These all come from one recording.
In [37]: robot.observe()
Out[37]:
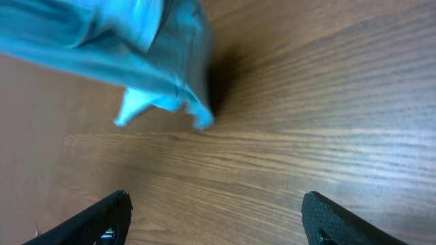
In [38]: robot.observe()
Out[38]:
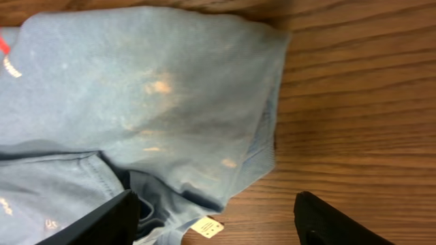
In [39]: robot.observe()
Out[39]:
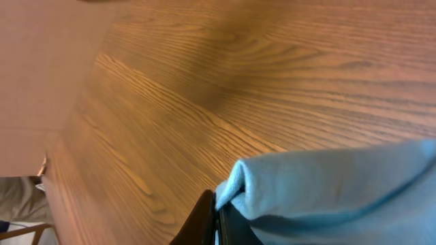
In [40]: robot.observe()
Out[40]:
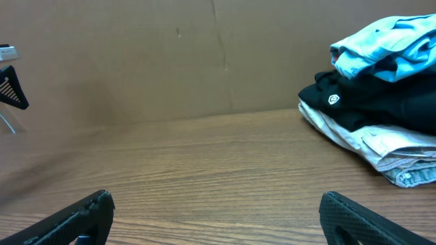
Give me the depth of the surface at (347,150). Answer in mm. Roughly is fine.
401 mm
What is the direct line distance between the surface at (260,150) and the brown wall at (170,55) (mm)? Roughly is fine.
345 mm
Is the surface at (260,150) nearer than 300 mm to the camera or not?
nope
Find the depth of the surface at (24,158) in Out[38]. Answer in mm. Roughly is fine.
190 mm
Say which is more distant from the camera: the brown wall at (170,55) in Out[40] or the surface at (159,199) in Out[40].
the brown wall at (170,55) in Out[40]
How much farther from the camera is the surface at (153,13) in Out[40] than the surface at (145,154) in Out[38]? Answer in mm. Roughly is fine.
374 mm
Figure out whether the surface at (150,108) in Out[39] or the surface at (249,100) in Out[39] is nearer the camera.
the surface at (249,100) in Out[39]
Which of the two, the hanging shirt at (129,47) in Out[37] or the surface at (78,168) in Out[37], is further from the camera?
the surface at (78,168) in Out[37]
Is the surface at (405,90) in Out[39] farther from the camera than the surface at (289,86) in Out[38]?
yep
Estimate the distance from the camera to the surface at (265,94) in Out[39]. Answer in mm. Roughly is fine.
281 mm
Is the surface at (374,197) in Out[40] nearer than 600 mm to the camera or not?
yep
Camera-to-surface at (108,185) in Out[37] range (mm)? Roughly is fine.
528 mm
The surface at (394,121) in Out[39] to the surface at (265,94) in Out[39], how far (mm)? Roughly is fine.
133 mm
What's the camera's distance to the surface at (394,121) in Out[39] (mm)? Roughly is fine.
198 mm
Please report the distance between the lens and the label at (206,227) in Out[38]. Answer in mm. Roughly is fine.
209 mm
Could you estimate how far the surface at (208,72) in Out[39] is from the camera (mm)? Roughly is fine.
351 mm
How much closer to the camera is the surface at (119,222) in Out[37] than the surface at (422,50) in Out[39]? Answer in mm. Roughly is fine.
114 mm
